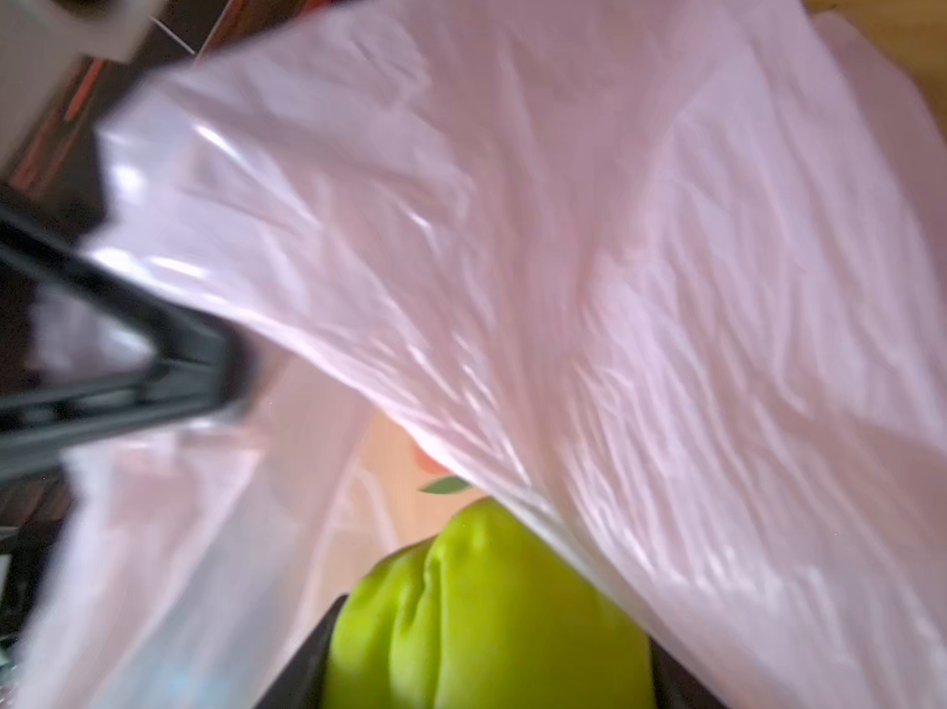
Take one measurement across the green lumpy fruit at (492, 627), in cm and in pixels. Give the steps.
Real size ~ 5.3 cm
Endpoints: (335, 627), (638, 627)
Apparent size = 638 - 335 = 303 px
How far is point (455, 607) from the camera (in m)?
0.07
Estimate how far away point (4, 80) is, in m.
0.38
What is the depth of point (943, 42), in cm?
21.4
